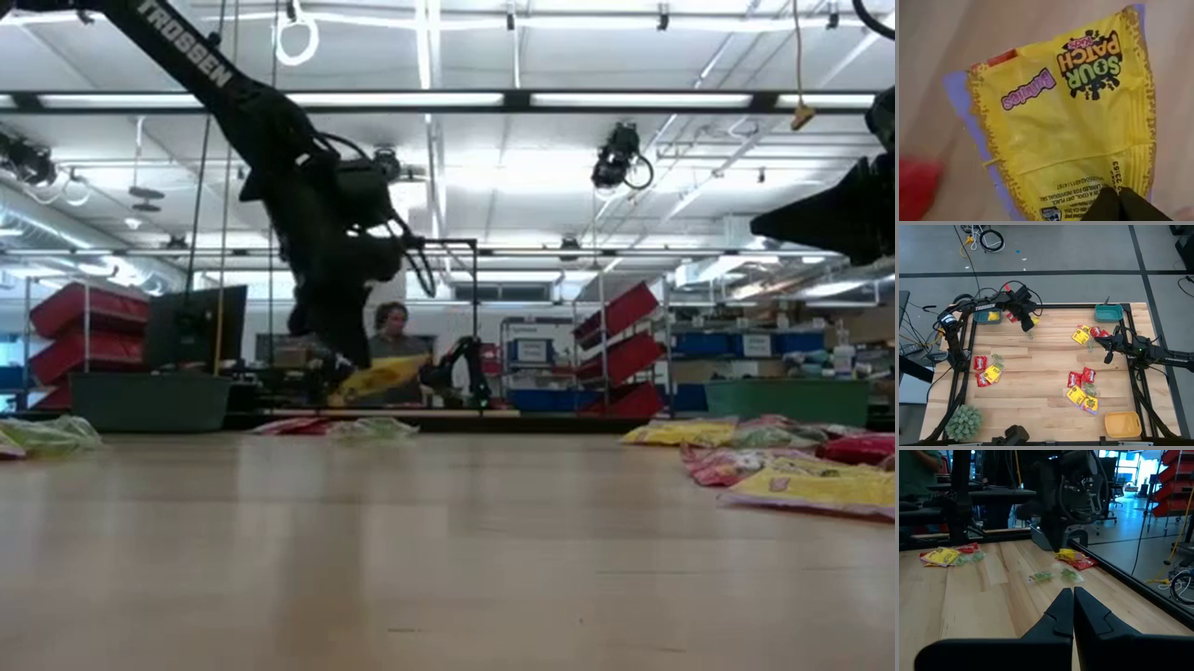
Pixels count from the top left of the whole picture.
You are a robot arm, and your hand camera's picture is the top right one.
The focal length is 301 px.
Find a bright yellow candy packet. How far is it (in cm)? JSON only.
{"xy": [1063, 111], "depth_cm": 10.9}
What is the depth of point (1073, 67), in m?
0.106
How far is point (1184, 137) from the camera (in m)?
0.186
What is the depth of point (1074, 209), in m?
0.110
